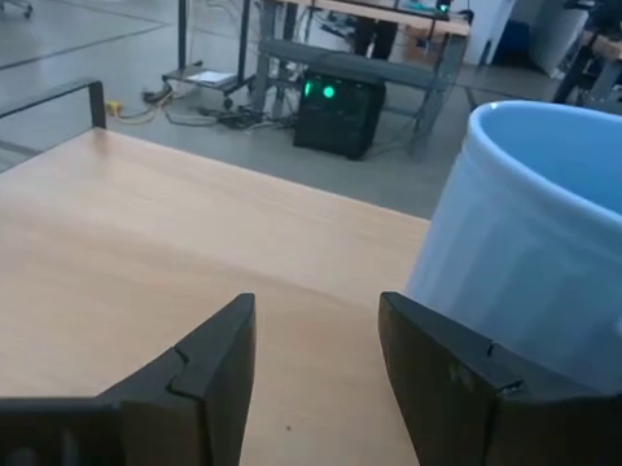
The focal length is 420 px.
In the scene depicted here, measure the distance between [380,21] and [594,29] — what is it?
1.385 metres

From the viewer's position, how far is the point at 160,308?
159 millimetres

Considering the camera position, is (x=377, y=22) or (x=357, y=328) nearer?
(x=357, y=328)

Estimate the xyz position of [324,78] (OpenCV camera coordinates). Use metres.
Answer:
(0.076, -0.912, 2.501)

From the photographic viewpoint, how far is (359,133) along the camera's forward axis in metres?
2.648

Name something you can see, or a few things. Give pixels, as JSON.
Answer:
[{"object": "light blue mug", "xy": [566, 246]}]

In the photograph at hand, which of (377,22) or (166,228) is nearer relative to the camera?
(166,228)

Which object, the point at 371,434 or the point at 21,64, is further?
the point at 21,64

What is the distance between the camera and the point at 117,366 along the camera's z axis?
13.6cm

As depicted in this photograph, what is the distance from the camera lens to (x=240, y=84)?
3.197m

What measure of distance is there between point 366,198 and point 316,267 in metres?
2.188

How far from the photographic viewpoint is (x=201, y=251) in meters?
0.192

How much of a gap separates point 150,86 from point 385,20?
6.080 ft

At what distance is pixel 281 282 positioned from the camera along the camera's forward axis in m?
0.184

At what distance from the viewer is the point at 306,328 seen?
6.51 inches

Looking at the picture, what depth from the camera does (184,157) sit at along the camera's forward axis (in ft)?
0.863

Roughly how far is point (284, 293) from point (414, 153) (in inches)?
116.70

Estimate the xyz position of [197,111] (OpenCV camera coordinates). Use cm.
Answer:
(-81.8, -87.2, 298.2)
